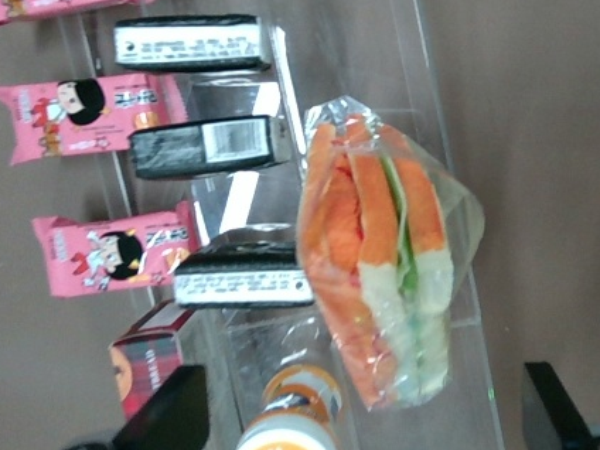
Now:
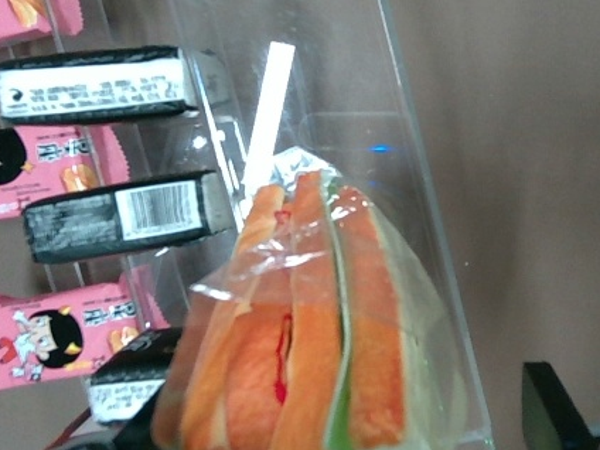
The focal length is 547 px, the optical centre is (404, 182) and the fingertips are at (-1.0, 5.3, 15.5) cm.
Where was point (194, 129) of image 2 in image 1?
[242, 87]
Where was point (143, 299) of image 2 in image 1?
[195, 225]
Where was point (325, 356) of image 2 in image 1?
[386, 216]
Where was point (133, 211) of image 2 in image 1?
[215, 140]
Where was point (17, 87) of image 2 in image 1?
[131, 40]
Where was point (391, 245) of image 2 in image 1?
[424, 158]
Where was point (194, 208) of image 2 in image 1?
[263, 140]
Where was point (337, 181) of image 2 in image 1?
[377, 121]
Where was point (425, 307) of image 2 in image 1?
[451, 193]
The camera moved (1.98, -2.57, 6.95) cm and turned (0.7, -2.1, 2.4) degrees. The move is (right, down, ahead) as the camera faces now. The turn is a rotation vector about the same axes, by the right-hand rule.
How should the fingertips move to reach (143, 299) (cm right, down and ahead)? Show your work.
In image 1: (195, 225)
Lens distortion: small
Corrected for the turn = (195, 225) rotated by (-0.7, 2.1, -2.4) degrees = (220, 239)
Parallax in x = 220 - 143 = 77 px
Pixels from centre = 220 - 404 = -184 px
Depth = (focal length * move right - pixels from centre * move ahead) / parallax = (547 * 1.98 - (-184) * 6.95) / 77 = (1083.06 - (-1278.8)) / 77 = 2361.86 / 77 = 30.7 cm
Right of the camera = (x - centre x) * depth / focal length = (143 - 404) * 30.7 / 547 = -14.6 cm
Down from the camera = (y - centre y) * depth / focal length = (299 - 182) * 30.7 / 547 = 6.6 cm
Offset = (right, down, depth) - fingertips = (-14.6, 6.6, 30.7) - (-1.0, 5.3, 15.5) = (-13.6, 1.3, 15.2) cm
Is that point where the fingertips would close? no
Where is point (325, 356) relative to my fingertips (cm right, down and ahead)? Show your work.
In image 1: (386, 216)
Lens distortion: small
Corrected for the turn = (386, 216) rotated by (-0.7, 2.1, -2.4) degrees = (408, 223)
Parallax in y = 223 - 356 = -133 px
Pixels from centre = 223 - 182 = 41 px
Depth = (focal length * move down - pixels from centre * move ahead) / parallax = (547 * (-2.57) - 41 * 6.95) / (-133) = (-1405.79 - 284.95) / (-133) = -1690.74 / (-133) = 12.7 cm
Right of the camera = (x - centre x) * depth / focal length = (325 - 404) * 12.7 / 547 = -1.8 cm
Down from the camera = (y - centre y) * depth / focal length = (356 - 182) * 12.7 / 547 = 4.0 cm
Offset = (right, down, depth) - fingertips = (-1.8, 4.0, 12.7) - (-1.0, 5.3, 15.5) = (-0.8, -1.3, -2.8) cm
Is that point where the fingertips would close? maybe
